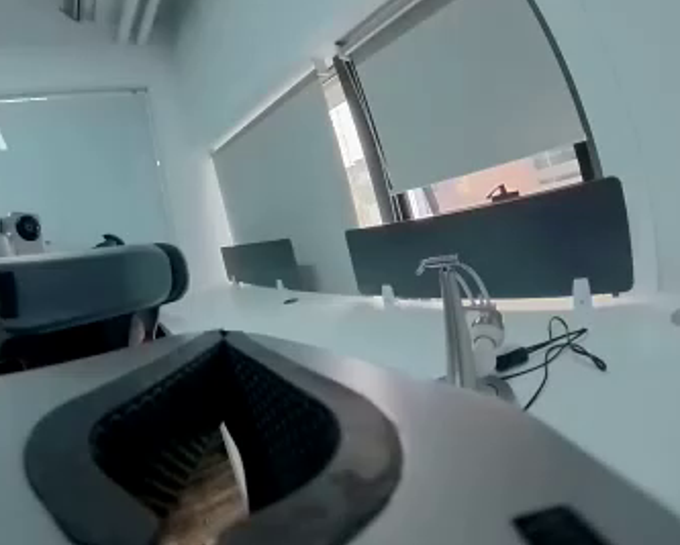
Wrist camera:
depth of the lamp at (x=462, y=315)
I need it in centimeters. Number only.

45.9

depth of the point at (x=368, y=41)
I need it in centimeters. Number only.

99.9

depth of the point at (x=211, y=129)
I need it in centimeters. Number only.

167.7

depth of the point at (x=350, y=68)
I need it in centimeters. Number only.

110.3

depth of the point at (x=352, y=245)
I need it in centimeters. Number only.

110.9

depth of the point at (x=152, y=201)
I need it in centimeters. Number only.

176.3

